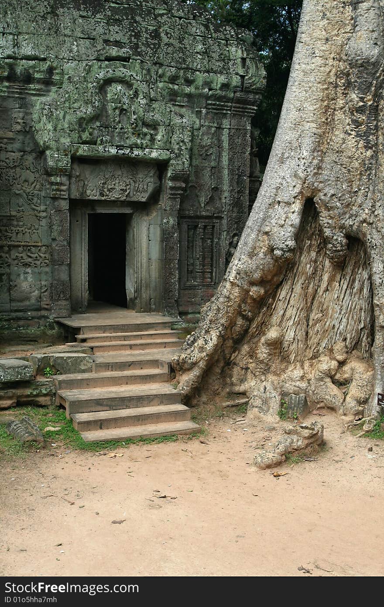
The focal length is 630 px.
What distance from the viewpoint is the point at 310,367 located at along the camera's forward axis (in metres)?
7.25

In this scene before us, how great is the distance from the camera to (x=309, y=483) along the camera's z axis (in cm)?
540

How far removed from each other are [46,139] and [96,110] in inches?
32.1

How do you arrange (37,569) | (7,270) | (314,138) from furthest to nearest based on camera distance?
(7,270), (314,138), (37,569)

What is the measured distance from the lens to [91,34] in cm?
889

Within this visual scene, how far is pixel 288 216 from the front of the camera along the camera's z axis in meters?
6.99

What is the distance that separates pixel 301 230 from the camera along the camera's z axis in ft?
23.7

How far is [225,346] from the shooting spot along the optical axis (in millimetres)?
7488

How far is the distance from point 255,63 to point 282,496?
23.4 ft

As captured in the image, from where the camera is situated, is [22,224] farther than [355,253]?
Yes

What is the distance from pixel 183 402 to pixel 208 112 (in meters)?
4.81

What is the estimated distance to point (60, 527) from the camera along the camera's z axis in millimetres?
4523

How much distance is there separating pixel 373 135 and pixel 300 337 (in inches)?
93.6

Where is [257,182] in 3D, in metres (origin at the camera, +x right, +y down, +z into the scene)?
(1.10, -2.02, 10.55)

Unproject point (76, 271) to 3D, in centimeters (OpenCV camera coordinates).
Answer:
(-173, -47, 945)

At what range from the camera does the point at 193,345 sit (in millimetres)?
7457

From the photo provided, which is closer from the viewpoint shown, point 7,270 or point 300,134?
point 300,134

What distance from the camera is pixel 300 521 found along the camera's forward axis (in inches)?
185

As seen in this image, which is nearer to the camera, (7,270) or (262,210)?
(262,210)

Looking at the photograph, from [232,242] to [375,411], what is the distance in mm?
4438

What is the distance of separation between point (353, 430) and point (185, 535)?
2.67 m

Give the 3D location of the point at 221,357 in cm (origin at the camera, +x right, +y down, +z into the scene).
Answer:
(36, 64, 752)

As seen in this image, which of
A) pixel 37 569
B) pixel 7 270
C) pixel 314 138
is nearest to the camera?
pixel 37 569
